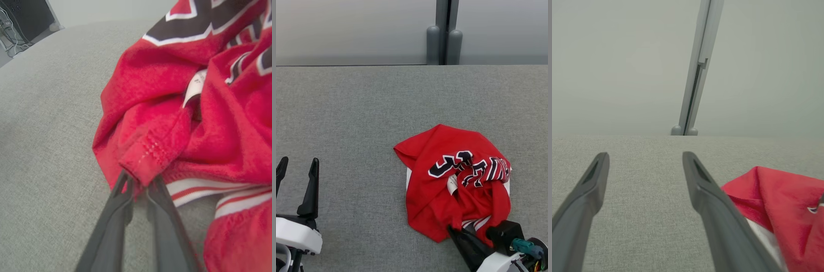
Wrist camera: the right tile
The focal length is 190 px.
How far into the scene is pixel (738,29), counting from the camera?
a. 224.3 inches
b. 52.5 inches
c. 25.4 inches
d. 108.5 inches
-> c. 25.4 inches
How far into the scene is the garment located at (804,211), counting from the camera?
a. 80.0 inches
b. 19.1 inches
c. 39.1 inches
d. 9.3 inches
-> d. 9.3 inches
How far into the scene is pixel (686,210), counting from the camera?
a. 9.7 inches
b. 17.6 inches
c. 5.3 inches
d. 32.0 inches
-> a. 9.7 inches
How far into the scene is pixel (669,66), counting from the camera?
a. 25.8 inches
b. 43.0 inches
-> a. 25.8 inches
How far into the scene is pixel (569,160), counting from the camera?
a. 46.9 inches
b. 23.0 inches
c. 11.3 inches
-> c. 11.3 inches
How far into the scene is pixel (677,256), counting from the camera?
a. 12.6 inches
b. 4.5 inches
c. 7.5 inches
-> c. 7.5 inches
